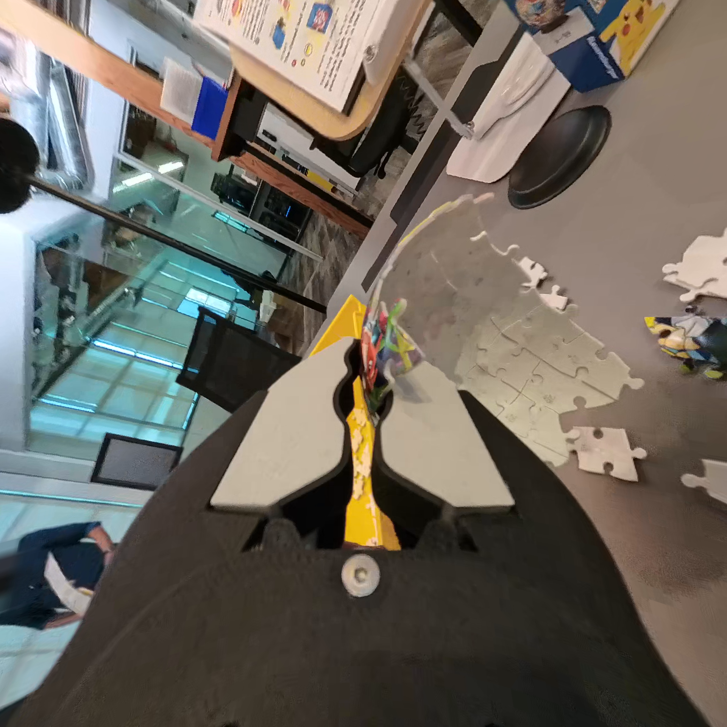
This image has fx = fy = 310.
> Calculate the distance from the grey table at pixel 649,551 to the half-built puzzle ball at pixel 464,299.
A: 156 millimeters
B: 87 millimeters
A: 156 millimeters
> How far from the camera would you say the half-built puzzle ball at pixel 464,299 is?
A: 86 millimeters
B: 20 millimeters
C: 41 millimeters
D: 179 millimeters
D: 179 millimeters
> How far into the scene is the grey table at pixel 649,551, counting from the camera?
A: 150 millimeters
B: 272 millimeters
A: 150 millimeters
> ok so pixel 409,680 and pixel 372,521, which one is further away from the camera in this shot
A: pixel 372,521
B: pixel 409,680
A: pixel 372,521
> Need the closer of pixel 319,418 and pixel 651,521 to the camera.
A: pixel 651,521
B: pixel 319,418
B: pixel 319,418
> Find the real distance, not the image one, between pixel 651,521 and pixel 503,122.
A: 668 millimeters
B: 434 millimeters
B: 434 millimeters
> pixel 503,122 vs pixel 418,204, which is further away
A: pixel 418,204
B: pixel 503,122
A: pixel 418,204
> what depth is pixel 461,341 at
A: 189 millimeters
B: 397 millimeters
A: 189 millimeters
